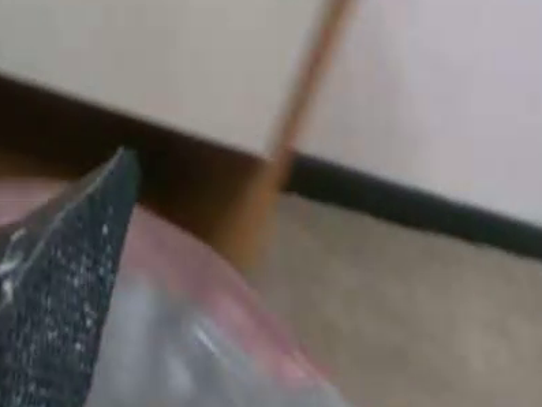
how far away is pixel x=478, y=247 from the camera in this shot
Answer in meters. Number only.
0.657
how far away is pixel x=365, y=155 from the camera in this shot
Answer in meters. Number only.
0.587
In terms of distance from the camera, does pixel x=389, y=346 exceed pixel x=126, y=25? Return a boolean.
True
